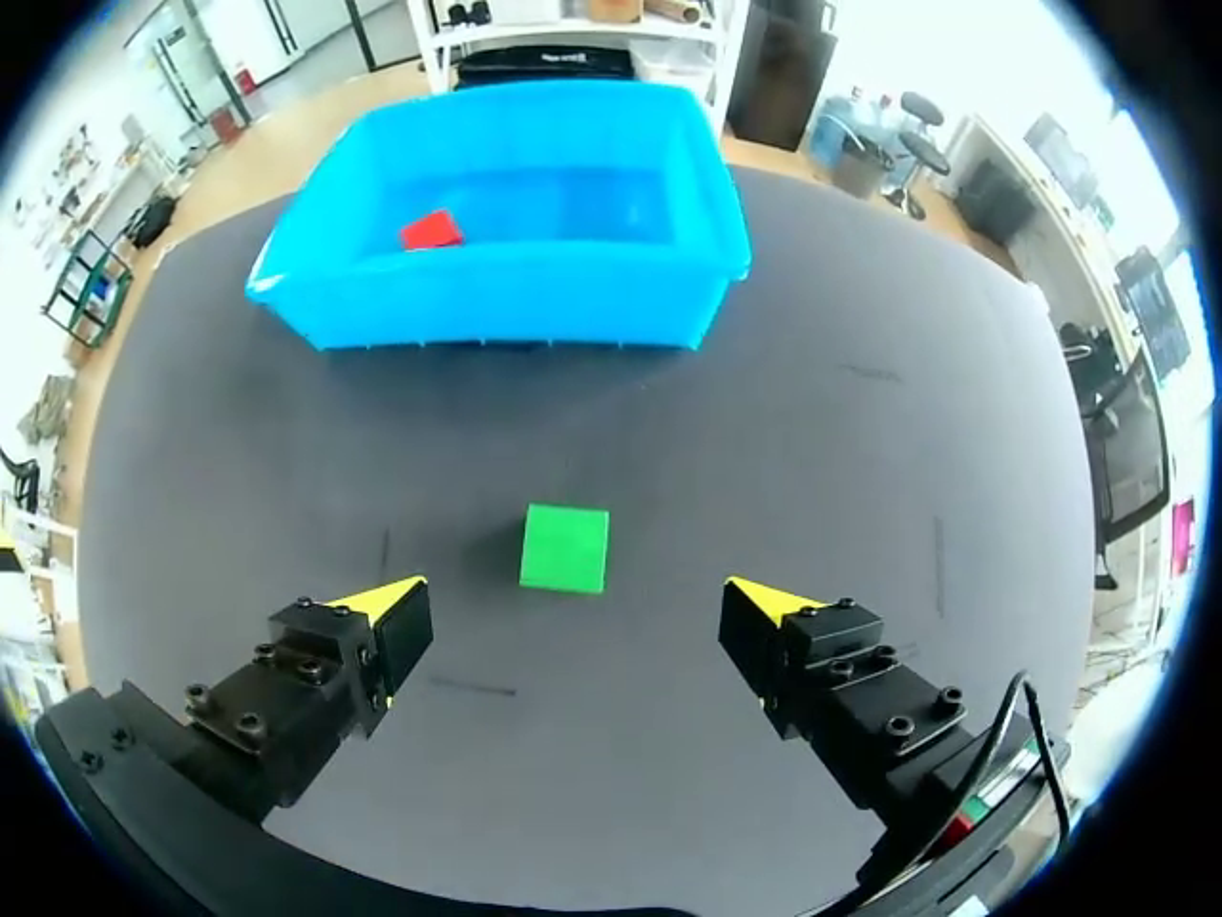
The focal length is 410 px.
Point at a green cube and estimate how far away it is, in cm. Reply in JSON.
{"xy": [566, 539], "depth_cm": 14.3}
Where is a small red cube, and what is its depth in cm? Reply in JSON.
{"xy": [434, 230], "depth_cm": 18.3}
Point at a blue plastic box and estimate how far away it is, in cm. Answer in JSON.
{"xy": [587, 191], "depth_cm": 23.0}
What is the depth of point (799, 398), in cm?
19.0
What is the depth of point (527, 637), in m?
0.158
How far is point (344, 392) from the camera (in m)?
0.191
